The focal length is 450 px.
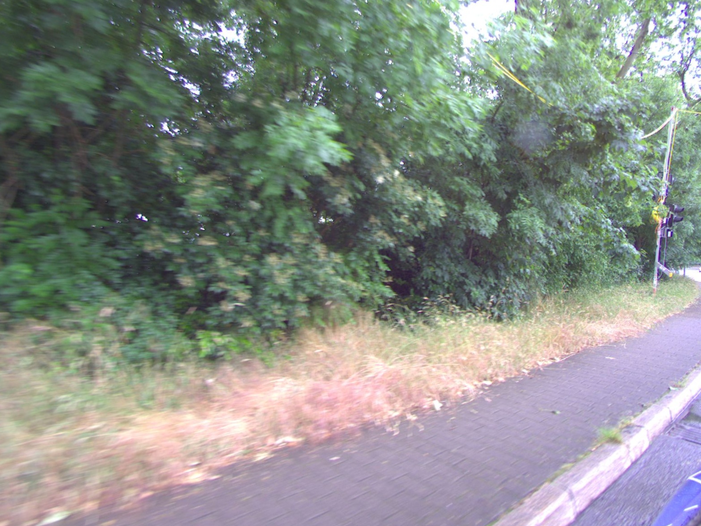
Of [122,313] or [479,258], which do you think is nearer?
[122,313]

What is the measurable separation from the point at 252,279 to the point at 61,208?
1.73 metres

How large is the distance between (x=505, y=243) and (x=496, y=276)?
1.94 ft

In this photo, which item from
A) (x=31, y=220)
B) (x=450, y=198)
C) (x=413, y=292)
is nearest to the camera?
(x=31, y=220)

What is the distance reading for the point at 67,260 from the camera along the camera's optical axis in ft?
12.6

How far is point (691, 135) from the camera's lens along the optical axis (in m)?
14.5

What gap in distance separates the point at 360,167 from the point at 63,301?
9.68 ft

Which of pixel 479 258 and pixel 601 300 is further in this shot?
pixel 601 300

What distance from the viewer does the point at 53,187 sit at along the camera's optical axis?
375cm

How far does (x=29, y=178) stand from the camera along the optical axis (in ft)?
11.8

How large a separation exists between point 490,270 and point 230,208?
561cm

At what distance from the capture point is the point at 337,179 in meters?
4.67

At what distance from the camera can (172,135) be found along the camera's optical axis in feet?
12.8

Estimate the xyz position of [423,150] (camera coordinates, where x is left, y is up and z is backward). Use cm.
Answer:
(-65, 97, -399)

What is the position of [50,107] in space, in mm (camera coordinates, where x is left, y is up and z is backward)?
(2041, 1017, -2996)

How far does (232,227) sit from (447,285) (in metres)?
4.62

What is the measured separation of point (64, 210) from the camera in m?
3.80

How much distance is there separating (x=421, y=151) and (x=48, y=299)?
3425 mm

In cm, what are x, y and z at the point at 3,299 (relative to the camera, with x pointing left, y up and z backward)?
(280, -28, -357)

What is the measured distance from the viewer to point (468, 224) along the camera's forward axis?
632 centimetres

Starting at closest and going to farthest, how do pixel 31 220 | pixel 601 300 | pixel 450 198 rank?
pixel 31 220, pixel 450 198, pixel 601 300

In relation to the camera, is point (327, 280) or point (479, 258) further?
point (479, 258)

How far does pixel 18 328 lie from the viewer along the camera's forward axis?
11.8 feet
